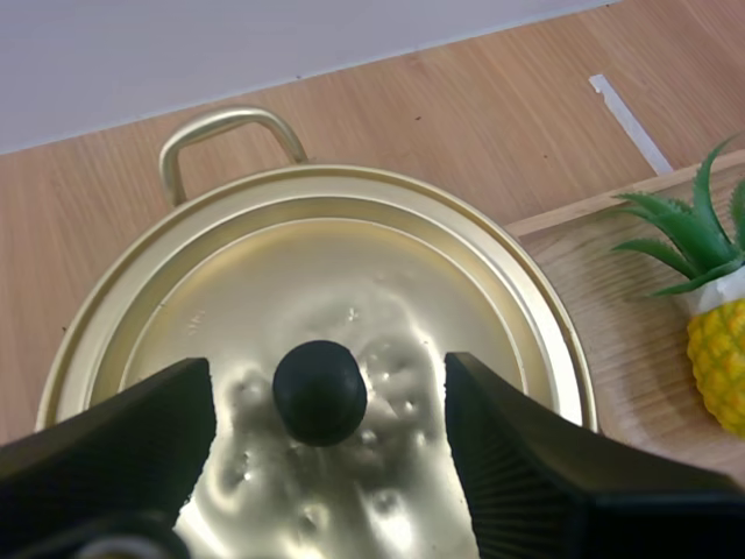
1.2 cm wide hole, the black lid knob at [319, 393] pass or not No
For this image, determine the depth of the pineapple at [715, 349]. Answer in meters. 0.185 m from the camera.
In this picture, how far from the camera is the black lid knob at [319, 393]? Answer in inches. About 4.6 in.
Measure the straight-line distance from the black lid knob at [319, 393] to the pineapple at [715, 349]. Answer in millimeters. Estimated: 169 mm.
